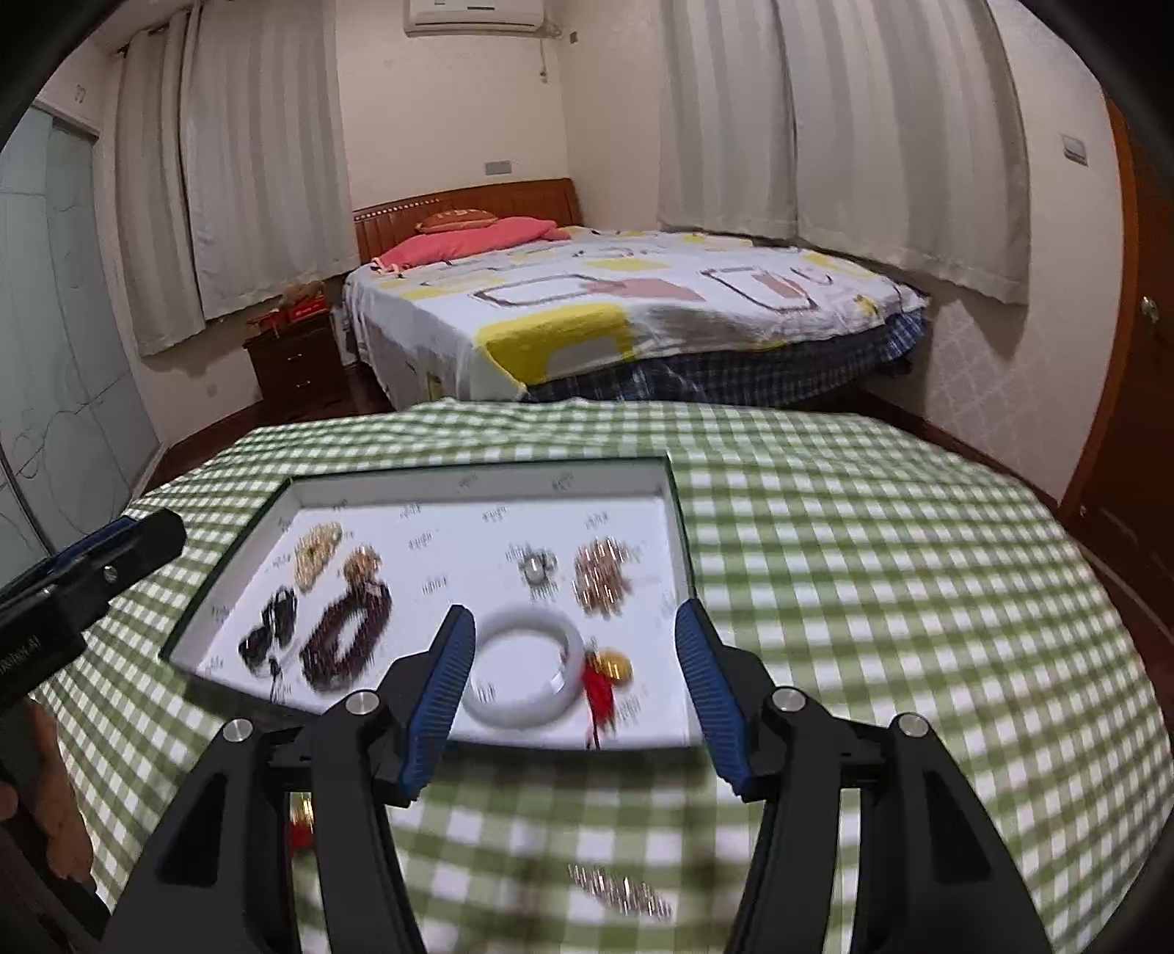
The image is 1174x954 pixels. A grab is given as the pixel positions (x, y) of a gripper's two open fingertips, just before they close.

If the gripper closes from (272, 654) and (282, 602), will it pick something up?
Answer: No

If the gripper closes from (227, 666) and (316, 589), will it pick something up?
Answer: Yes

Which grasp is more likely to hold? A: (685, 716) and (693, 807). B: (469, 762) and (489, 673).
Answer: A

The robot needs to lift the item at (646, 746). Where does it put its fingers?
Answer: [[618, 800], [621, 738]]

